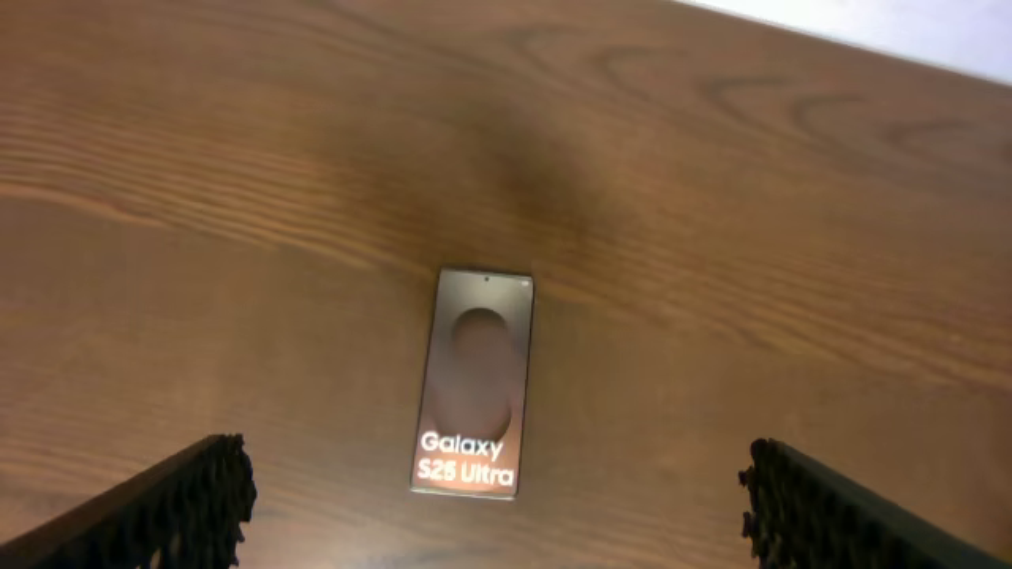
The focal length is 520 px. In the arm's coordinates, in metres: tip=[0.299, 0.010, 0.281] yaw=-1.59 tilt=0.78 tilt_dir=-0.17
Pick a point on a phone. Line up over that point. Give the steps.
Phone: at (479, 380)
Going straight down, the gripper lands at: (447, 454)
Offset right in the picture ≈ 0.021 m
Offset up in the picture ≈ 0.053 m
Picture right, in the arm's axes = (cos(yaw), sin(yaw)) = (cos(-1.59), sin(-1.59)) = (-0.019, -1.000)
Picture up, in the arm's axes = (-sin(yaw), cos(yaw)) = (1.000, -0.019)
Move = offset right × picture right + offset up × picture up = 0.021 × (-0.019, -1.000) + 0.053 × (1.000, -0.019) = (0.053, -0.022) m
Goal = tip + move = (0.299, 0.010) + (0.053, -0.022) = (0.352, -0.012) m
Length of the move = √(0.053² + (-0.022)²) = 0.057 m
Lined up already (within 0.02 m)? 0.057 ≥ 0.02, so no
